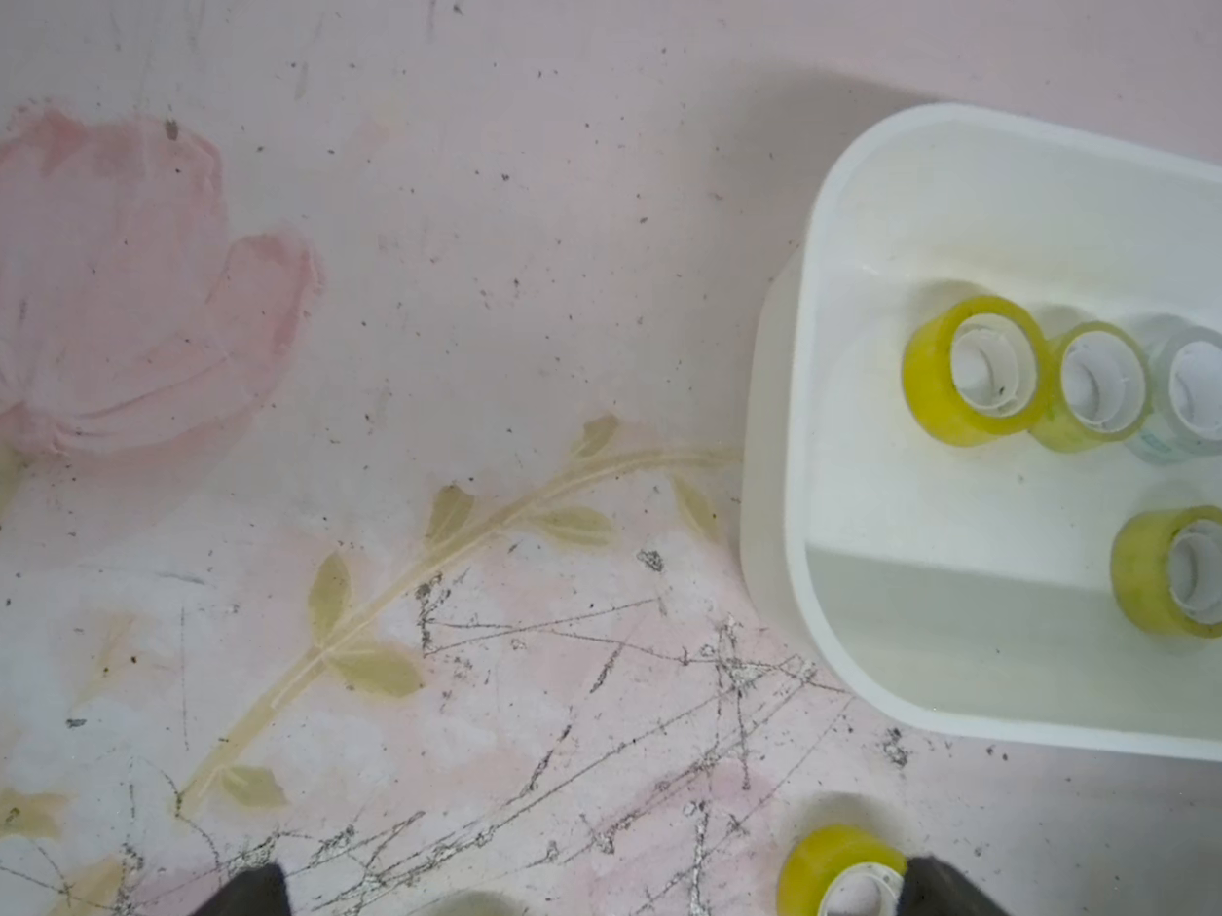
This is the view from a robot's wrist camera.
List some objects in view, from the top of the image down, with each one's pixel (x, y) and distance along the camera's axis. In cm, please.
1. yellow tape roll: [972, 375]; 25.1 cm
2. yellow tape roll: [1096, 388]; 25.6 cm

